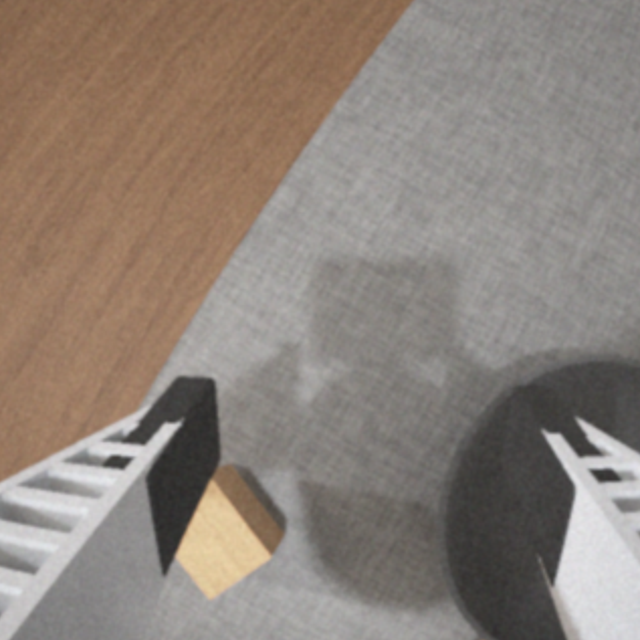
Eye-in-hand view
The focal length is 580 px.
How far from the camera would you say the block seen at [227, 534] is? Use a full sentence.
The scene depth at the block seen at [227, 534] is 20.9 centimeters.
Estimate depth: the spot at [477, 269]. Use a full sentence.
The spot at [477, 269] has a depth from the camera of 27.1 centimeters.
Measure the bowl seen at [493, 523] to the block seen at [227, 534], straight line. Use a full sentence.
The bowl seen at [493, 523] and the block seen at [227, 534] are 12.0 centimeters apart.
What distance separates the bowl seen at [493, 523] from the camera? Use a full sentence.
The scene depth at the bowl seen at [493, 523] is 24.3 centimeters.
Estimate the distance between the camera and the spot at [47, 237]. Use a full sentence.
The spot at [47, 237] is at a depth of 125.1 centimeters.
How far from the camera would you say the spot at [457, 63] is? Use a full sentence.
Along the camera's viewing axis, the spot at [457, 63] is 29.3 centimeters out.
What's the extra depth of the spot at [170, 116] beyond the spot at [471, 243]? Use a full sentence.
The spot at [170, 116] is more remote from the camera than the spot at [471, 243] by 101.9 centimeters.
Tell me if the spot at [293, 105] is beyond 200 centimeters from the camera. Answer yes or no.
no
